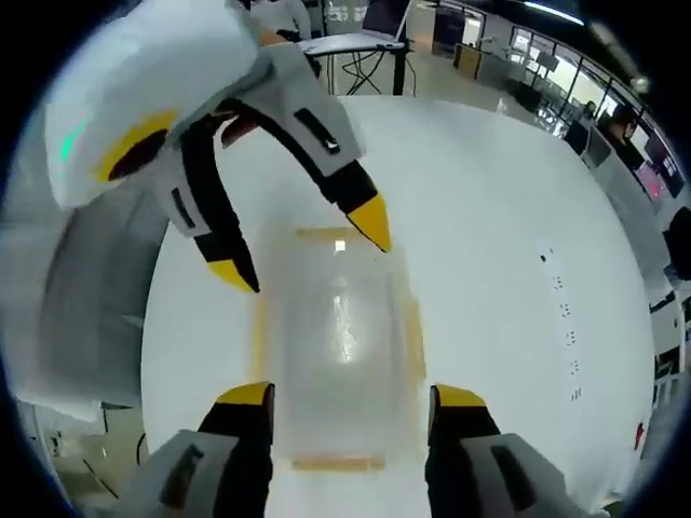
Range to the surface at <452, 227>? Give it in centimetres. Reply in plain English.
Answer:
The distance between the lens and the surface at <452, 227> is 25.9 cm.
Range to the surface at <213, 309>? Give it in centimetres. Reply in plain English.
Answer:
The distance between the lens and the surface at <213, 309> is 23.0 cm.
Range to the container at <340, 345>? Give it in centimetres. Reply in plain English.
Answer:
The distance between the lens and the container at <340, 345> is 21.0 cm.
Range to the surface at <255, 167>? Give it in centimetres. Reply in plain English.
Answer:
The distance between the lens and the surface at <255, 167> is 32.8 cm.
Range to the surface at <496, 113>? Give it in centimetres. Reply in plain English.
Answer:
The distance between the lens and the surface at <496, 113> is 43.2 cm.
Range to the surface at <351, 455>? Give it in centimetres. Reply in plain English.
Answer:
The distance between the lens and the surface at <351, 455> is 16.4 cm.
